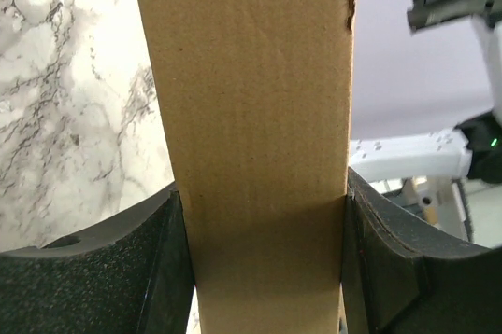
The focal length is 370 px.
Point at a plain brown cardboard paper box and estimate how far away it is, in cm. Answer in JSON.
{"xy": [246, 8], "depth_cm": 8.3}
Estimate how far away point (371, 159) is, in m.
0.523
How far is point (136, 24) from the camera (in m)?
0.406
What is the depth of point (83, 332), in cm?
6.2
